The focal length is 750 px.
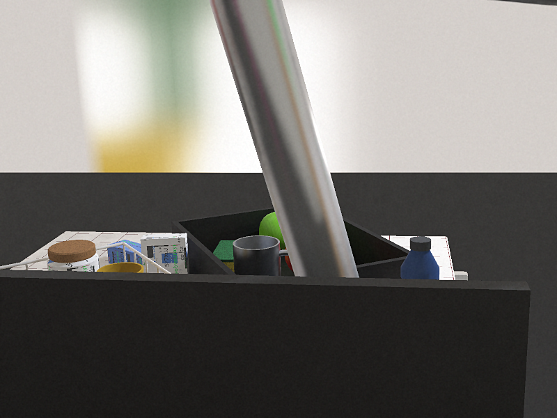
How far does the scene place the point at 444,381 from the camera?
64.0cm

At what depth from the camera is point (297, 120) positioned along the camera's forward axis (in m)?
0.671

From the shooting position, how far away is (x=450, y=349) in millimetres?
632

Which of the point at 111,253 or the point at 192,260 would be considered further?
the point at 111,253

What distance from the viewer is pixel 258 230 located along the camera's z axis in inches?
59.00

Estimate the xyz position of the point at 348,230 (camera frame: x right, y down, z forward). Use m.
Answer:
(0.130, 0.041, 1.385)

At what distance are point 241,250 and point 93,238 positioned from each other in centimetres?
53.2

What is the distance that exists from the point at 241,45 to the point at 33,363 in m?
0.352

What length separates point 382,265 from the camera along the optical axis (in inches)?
45.73

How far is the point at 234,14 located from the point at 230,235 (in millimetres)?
871

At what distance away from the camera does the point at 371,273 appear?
115.7 centimetres

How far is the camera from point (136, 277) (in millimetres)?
669

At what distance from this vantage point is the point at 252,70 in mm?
652

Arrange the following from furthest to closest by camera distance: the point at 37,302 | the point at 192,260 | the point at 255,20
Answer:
1. the point at 192,260
2. the point at 37,302
3. the point at 255,20

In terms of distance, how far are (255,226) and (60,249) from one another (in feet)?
1.552

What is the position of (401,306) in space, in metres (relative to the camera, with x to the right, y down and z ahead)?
(0.103, 0.082, 0.629)
